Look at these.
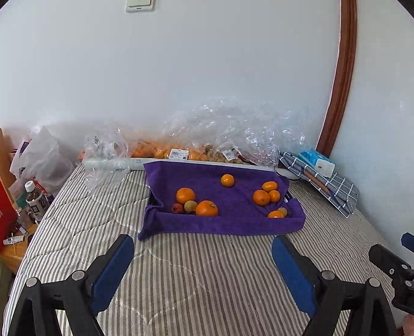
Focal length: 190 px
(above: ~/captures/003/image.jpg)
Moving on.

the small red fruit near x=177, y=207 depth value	13.8 inches
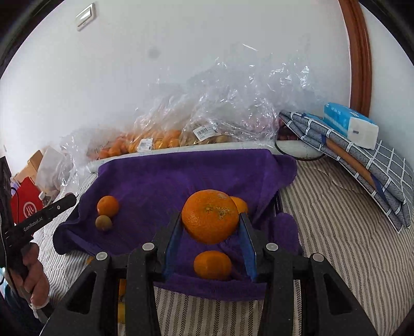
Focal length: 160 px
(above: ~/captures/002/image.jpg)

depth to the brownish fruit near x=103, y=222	7.5 inches
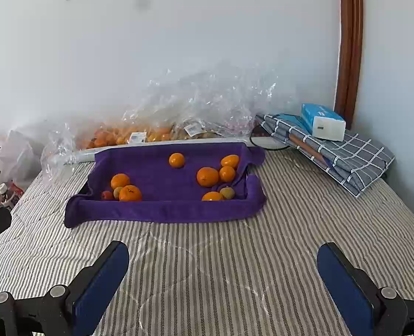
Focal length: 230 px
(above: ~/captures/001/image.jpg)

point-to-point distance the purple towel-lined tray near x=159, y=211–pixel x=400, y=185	22.6 inches
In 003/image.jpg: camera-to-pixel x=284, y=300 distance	8.4 inches
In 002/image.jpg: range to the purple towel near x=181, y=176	10.7 inches
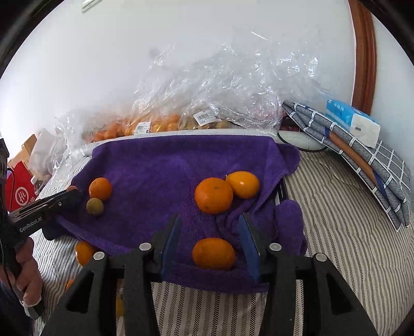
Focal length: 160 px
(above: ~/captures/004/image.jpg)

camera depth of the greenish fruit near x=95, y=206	6.9 inches
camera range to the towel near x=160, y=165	10.0 inches
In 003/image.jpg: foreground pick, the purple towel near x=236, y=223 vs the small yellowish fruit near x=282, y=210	the purple towel
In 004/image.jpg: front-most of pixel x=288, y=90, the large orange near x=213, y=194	the large orange near x=213, y=194
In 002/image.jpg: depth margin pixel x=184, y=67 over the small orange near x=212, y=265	8.3 inches
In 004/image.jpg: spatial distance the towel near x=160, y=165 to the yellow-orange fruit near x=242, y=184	5.7 inches
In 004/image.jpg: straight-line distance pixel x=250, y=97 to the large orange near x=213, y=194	8.6 inches
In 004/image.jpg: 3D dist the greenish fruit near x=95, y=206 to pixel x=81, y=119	11.1 inches
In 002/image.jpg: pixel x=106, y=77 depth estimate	13.6 inches
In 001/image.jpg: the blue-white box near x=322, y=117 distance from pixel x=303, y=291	15.9 inches
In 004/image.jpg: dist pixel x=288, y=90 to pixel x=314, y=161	5.1 inches
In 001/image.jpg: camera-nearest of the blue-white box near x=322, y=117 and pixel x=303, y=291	pixel x=303, y=291
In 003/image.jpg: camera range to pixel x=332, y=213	17.2 inches
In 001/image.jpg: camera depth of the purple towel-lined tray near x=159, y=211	14.0 inches
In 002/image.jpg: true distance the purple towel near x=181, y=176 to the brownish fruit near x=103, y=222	6.0 inches
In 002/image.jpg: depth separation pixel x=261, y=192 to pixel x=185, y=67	5.4 inches
